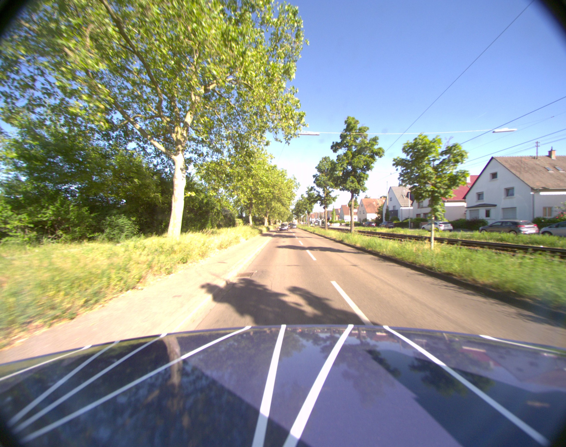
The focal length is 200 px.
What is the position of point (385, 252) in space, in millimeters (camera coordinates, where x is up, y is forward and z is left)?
(-1163, 8570, -4378)

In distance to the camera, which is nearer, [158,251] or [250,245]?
[158,251]

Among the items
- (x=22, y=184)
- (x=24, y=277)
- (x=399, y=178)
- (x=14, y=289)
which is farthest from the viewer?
(x=22, y=184)

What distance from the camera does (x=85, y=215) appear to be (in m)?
9.88

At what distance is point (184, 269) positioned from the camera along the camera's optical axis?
6.74m

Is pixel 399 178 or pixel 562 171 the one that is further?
pixel 562 171

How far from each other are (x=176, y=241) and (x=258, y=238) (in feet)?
41.9

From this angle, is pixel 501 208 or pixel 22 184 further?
pixel 501 208

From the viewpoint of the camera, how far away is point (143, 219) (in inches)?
596

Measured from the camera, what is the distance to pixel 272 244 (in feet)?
52.4

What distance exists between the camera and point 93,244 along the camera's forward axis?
10.9m

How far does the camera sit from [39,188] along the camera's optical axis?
827cm

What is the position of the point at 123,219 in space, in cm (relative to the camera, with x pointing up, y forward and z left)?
(37, 1222, 986)

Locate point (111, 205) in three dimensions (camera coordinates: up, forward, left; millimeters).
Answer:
(1244, 12526, 10852)

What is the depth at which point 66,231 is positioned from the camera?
31.3 feet

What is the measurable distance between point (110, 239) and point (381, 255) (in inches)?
554

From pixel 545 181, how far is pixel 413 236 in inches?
870

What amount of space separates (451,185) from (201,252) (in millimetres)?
9249

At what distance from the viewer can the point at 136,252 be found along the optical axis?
264 inches

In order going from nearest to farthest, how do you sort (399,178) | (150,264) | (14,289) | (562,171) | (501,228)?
(14,289)
(150,264)
(399,178)
(501,228)
(562,171)

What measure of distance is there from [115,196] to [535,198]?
144 feet

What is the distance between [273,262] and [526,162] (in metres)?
41.8

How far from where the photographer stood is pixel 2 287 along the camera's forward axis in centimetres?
347
